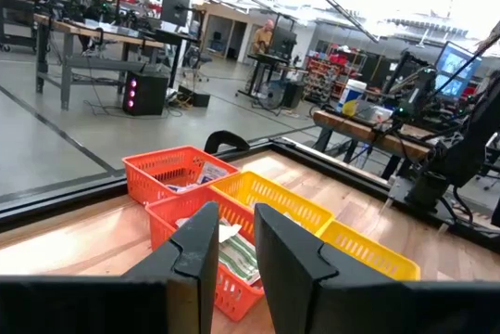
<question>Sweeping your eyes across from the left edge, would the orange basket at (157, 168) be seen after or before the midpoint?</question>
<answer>Before.</answer>
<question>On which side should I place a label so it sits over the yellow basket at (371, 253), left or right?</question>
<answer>Right.</answer>
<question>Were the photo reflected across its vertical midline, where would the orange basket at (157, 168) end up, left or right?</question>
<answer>Right.</answer>
